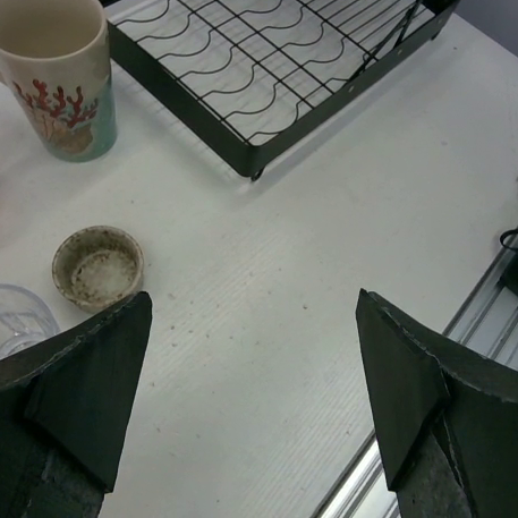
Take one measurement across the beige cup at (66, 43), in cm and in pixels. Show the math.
True size ~ 9.6 cm
Opposite edges: (13, 91), (103, 11)
Size in pixels = sqrt((103 - 13)**2 + (91 - 11)**2) = 120 px
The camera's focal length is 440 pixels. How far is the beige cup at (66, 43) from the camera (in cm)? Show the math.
Distance = focal length * true size / size in pixels = 440 * 9.6 / 120 = 35.2 cm
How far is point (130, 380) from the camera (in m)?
0.132
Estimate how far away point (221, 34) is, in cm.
51.9
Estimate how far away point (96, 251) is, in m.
0.395
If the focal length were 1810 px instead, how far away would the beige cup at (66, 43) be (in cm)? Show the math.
Distance = focal length * true size / size in pixels = 1810 * 9.6 / 120 = 144.8 cm
